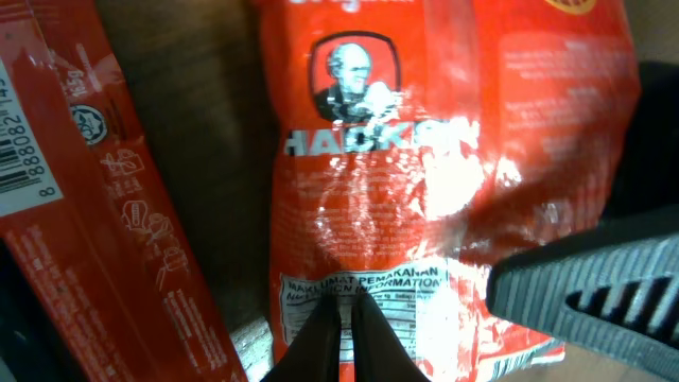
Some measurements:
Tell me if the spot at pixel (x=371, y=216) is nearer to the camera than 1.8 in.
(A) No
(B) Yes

A

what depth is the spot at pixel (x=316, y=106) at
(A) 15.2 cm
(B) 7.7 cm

B

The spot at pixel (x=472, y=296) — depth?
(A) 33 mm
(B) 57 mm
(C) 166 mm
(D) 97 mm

D

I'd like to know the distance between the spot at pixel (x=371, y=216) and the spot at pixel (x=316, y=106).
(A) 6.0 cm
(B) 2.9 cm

B

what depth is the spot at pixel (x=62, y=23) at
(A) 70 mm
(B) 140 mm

A

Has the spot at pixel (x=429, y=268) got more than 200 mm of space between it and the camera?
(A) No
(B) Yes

A

